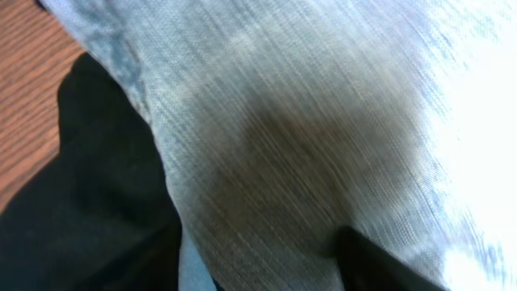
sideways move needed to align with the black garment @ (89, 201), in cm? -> 8.5 centimeters to the left
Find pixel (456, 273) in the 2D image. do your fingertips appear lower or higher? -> higher
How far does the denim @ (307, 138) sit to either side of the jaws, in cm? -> 1.6 centimeters to the right
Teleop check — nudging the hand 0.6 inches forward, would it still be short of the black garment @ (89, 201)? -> yes
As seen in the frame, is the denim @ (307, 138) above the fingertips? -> yes
